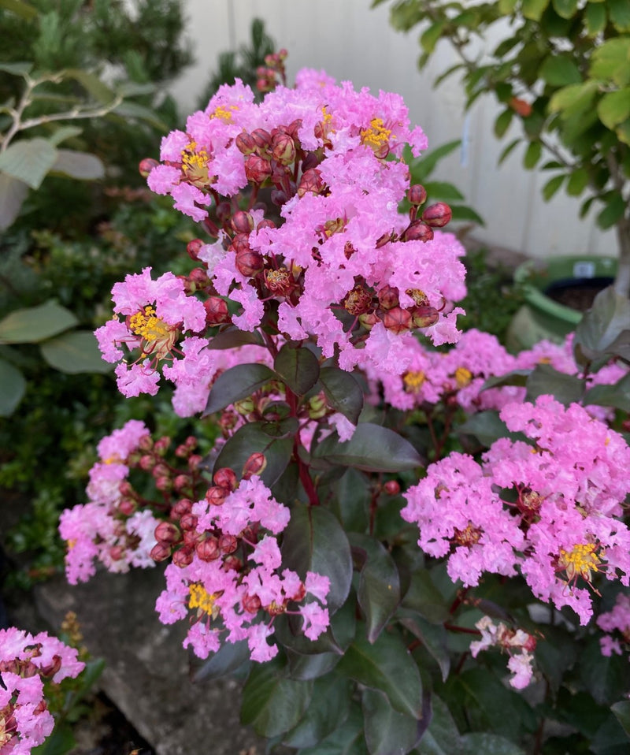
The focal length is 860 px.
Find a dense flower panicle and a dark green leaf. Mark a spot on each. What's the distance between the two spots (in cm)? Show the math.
Dense flower panicle: at (241, 578), depth ~ 38.1 cm
Dark green leaf: at (319, 550), depth ~ 38.6 cm
Difference across the image ~ 3.7 cm
Depth difference = 38.6 - 38.1 = 0.5 cm
Total distance = sqrt(difference across the image**2 + depth difference**2) = sqrt(3.7**2 + 0.5**2) = 3.7 cm
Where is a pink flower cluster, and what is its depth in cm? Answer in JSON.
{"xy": [317, 219], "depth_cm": 32.5}
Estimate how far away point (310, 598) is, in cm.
37.8
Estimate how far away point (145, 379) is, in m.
0.337
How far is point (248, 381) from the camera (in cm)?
37.7
